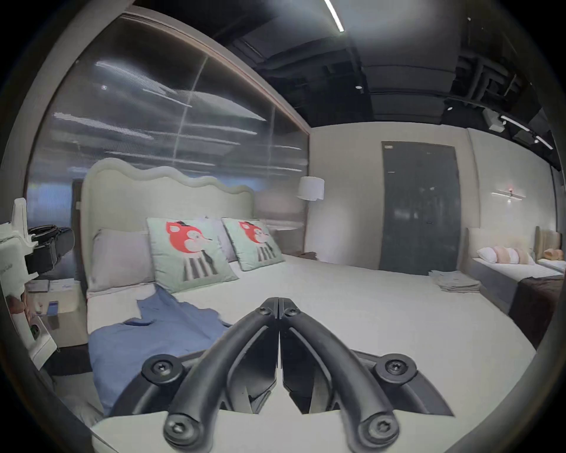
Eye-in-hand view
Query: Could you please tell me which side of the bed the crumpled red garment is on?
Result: The crumpled garment is actually blue, and it lies on the left side of the bed.
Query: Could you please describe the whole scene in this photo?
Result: A robot gripper with dark jaws is in front of a bed with pale bedding, patterned pillows and a crumpled blue garment. Behind it are a glossy partition, a lamp and a dark door, with more beds off to the right. The ceiling above is dark, with exposed fittings and strip lights.
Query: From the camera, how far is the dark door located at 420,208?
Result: 2070 millimeters
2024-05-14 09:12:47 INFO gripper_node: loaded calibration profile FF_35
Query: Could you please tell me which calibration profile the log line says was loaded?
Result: The log line says calibration profile FF_35 was loaded.
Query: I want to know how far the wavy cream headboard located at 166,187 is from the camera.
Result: 953 millimeters
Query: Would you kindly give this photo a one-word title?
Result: Bedroom
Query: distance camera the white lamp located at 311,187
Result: 2217 millimeters
